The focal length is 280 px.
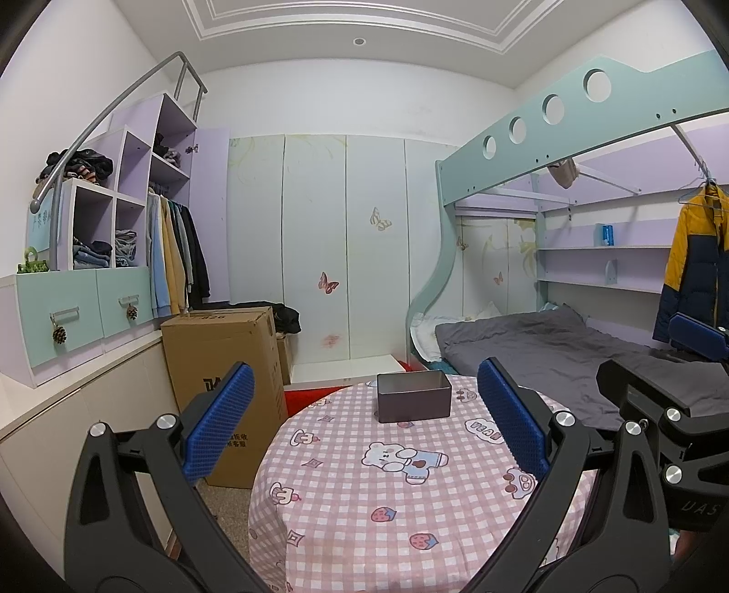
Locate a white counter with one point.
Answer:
(69, 411)

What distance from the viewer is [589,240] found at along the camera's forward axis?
143.3 centimetres

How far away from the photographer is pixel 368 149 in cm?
170.8

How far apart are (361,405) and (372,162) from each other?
61.02 inches

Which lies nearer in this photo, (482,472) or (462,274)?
(482,472)

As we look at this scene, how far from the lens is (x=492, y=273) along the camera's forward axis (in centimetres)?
190.0

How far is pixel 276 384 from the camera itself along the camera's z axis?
43.22 inches

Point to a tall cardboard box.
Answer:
(223, 365)

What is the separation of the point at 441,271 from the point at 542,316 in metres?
0.76

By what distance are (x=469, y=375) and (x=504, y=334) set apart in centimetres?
48.1

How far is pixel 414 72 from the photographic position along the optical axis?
1.75 metres

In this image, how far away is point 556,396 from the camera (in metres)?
0.80

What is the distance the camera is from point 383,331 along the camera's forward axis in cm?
179.0

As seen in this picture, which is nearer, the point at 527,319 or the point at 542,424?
the point at 542,424

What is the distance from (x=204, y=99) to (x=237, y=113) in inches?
13.31

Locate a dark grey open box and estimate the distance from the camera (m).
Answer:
[413, 396], 0.488 m

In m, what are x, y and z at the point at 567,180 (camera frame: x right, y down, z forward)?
(0.800, -0.402, 0.863)

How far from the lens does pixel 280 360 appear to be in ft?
4.39

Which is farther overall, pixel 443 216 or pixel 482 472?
pixel 443 216

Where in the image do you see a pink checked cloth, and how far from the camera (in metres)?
(365, 493), 0.303 metres

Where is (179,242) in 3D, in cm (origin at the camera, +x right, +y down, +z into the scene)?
(-94.8, -19.6, 119.3)
